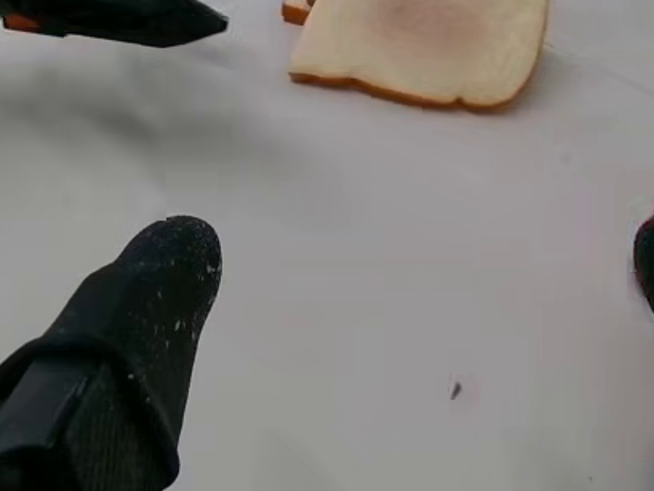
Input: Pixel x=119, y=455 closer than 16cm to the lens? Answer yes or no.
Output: yes
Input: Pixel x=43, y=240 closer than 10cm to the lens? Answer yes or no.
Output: no
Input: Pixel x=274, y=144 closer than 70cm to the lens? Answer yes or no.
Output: yes
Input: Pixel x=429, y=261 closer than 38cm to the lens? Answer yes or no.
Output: yes
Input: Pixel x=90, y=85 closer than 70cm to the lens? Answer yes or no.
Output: yes
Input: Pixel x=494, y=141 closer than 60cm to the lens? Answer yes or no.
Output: yes
